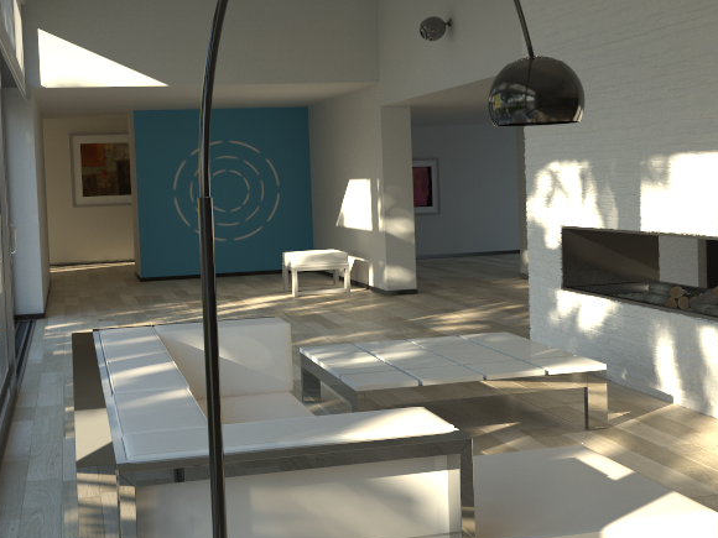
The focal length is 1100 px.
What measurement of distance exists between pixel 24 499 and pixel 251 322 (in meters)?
1.14

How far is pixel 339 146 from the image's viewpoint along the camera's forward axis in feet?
42.4

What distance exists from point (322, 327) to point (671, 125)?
166 inches

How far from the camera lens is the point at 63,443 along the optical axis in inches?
210

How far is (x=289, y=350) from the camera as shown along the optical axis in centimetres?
447

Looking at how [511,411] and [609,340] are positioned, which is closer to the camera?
[511,411]

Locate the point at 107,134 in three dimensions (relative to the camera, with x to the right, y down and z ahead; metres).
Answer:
(-4.05, -2.17, 17.55)

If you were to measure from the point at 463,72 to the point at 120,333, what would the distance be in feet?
17.0

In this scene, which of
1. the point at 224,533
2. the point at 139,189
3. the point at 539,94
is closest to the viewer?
the point at 224,533

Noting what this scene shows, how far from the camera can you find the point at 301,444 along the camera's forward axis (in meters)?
2.45

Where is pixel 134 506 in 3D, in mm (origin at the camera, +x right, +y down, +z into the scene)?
(-463, 489, 2273)

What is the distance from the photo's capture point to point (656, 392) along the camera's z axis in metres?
5.90

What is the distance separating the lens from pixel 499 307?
10046mm

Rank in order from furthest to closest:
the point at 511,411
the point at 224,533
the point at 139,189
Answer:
the point at 139,189
the point at 511,411
the point at 224,533

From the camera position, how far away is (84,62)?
34.1 feet

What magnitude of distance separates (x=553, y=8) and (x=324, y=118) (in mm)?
6977

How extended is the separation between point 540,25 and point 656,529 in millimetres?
4851

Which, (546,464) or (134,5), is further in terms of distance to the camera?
(134,5)

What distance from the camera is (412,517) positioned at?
8.28 ft

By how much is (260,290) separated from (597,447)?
7895 millimetres

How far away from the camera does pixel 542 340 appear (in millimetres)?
7264

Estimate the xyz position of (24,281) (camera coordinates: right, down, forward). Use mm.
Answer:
(-3185, 117, 10406)

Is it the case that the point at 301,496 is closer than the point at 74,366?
Yes
